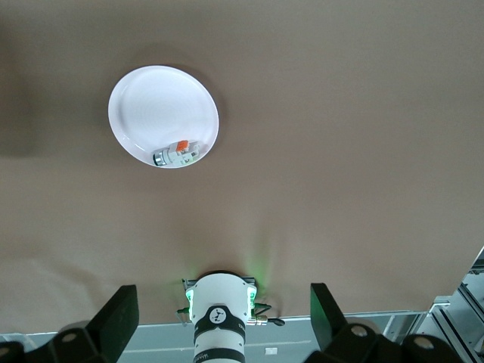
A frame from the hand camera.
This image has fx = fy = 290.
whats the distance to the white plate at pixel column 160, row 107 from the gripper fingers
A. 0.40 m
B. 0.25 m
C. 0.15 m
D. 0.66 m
A

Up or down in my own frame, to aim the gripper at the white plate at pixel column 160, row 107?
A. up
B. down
A

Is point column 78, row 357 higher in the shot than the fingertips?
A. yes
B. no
B

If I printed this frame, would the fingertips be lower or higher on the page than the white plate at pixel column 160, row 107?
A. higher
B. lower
B

